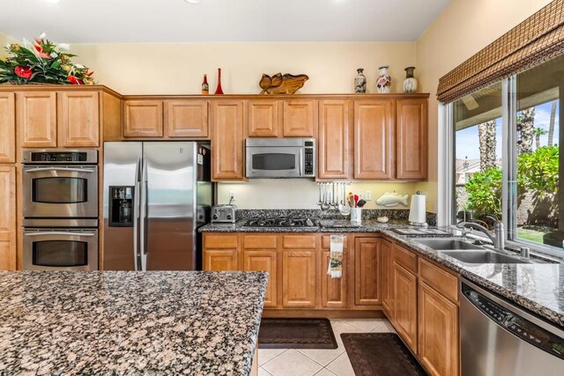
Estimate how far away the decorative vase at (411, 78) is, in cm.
310.2
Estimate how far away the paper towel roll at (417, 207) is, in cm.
285.2
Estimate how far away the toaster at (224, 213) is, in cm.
300.4
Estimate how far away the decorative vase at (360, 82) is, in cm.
317.6
